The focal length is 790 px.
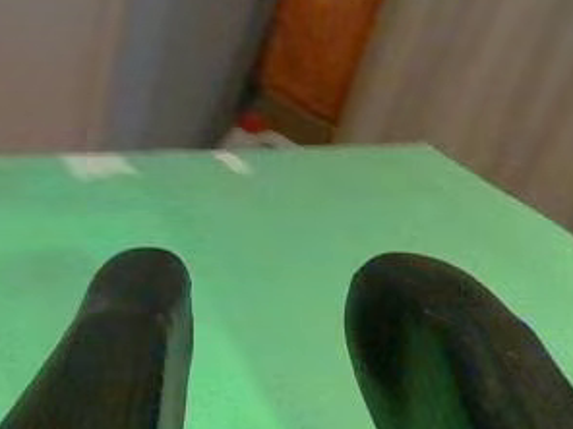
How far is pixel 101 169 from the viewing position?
0.53 metres

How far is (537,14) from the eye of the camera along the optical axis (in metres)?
0.94

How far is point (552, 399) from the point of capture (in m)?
0.07

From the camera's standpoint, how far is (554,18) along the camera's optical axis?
933mm

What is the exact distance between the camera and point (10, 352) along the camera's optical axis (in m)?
0.36

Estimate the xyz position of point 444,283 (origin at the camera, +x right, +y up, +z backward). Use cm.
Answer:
(1.7, -0.7, -8.8)

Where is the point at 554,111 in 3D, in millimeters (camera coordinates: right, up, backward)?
(311, 120, -958)

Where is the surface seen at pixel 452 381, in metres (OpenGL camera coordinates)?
(0.015, -0.015, -0.074)

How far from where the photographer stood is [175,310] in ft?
0.28

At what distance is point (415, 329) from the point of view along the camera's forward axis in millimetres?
84

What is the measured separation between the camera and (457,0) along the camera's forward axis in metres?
0.98

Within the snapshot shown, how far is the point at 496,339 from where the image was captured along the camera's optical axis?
77 mm

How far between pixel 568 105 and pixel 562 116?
15mm
